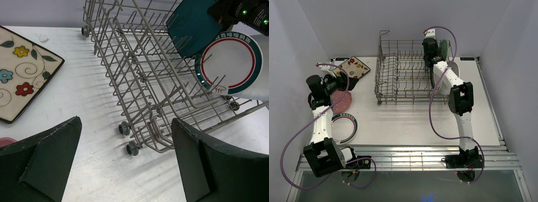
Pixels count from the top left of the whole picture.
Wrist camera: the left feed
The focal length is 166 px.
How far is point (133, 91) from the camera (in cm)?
48.8
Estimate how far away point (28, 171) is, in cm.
7.7
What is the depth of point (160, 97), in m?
0.523
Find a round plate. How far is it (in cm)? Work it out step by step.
Pixel: (234, 59)
Edges: (211, 43), (249, 86)
Size in the image = sqrt((249 - 211)^2 + (86 - 43)^2) = 57 px
Physical size ≈ 18.0 cm
Distance = focal length * physical size / size in the image = 166 * 18.0 / 57 = 52.4 cm
